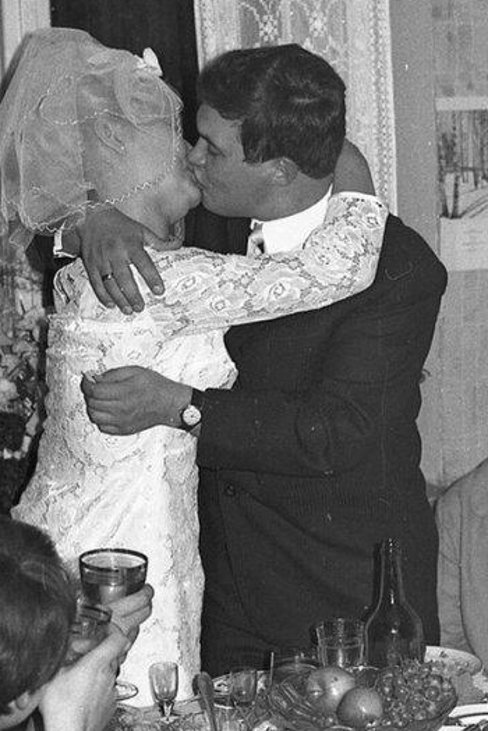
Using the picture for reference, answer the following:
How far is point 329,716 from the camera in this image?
81.3 inches

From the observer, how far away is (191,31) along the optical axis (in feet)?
12.9

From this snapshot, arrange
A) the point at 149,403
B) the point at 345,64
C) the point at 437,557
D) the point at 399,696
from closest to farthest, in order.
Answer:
the point at 399,696 < the point at 149,403 < the point at 437,557 < the point at 345,64

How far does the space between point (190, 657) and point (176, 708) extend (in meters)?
0.23

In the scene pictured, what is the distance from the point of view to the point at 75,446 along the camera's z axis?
2.67m

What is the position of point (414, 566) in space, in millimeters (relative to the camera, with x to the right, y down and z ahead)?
(313, 368, 2940)

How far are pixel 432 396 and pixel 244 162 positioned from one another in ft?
4.67

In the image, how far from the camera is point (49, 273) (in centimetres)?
369

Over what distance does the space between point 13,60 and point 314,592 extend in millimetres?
1590

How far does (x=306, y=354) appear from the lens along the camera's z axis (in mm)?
2787

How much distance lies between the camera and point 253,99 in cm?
266

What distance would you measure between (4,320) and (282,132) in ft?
3.85

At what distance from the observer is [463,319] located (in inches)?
156

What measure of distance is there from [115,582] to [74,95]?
2.85 ft

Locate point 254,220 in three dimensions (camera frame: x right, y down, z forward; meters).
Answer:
(0.02, -0.26, 2.84)

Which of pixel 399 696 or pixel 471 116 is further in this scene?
pixel 471 116

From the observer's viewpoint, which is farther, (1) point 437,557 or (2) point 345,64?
(2) point 345,64

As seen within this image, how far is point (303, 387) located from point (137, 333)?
13.9 inches

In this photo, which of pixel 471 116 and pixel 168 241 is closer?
pixel 168 241

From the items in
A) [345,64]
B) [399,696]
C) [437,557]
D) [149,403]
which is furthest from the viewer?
[345,64]

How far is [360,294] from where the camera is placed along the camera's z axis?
2765 millimetres

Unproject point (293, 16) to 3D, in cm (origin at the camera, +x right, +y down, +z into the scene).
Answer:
(11, -79, 361)

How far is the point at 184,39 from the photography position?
12.9 feet
